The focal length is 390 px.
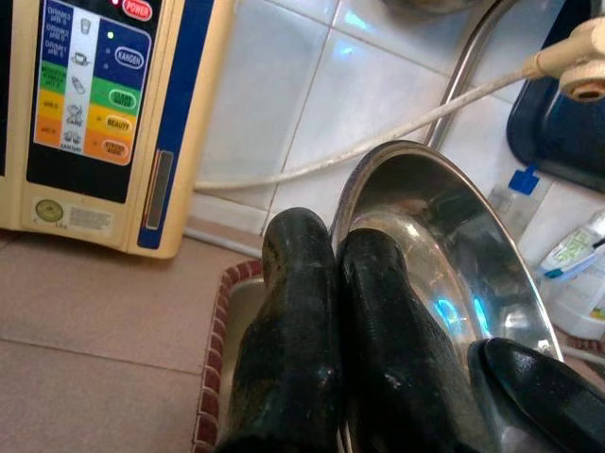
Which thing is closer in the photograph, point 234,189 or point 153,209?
point 153,209

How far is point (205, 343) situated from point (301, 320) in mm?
253

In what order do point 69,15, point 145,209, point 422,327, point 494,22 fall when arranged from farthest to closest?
1. point 494,22
2. point 145,209
3. point 69,15
4. point 422,327

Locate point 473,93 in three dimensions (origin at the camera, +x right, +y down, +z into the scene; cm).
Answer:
(16.7, -13.4, 37.9)

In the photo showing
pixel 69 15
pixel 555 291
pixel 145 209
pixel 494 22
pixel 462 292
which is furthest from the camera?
pixel 555 291

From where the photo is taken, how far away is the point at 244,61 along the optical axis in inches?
17.25

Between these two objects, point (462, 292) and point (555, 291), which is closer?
point (462, 292)

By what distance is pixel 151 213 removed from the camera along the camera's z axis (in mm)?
317

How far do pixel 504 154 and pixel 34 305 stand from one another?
0.57 m

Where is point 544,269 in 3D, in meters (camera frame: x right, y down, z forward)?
(0.339, 0.060, 0.536)

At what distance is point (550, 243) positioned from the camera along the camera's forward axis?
601 millimetres

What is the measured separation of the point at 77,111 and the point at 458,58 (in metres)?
0.41

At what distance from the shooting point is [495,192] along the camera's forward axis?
51.0cm

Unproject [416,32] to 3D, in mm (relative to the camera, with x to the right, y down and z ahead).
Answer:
(133, -237, 457)

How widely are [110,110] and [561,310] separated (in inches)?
25.68

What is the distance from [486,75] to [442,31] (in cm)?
8.3

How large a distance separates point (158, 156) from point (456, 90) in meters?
0.36

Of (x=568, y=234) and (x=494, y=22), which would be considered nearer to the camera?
(x=494, y=22)

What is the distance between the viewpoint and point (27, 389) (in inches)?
8.22

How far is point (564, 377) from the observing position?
0.615 ft

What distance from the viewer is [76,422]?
20.2 cm

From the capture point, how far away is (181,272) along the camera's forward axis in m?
0.37

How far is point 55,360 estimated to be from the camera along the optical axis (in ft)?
0.76
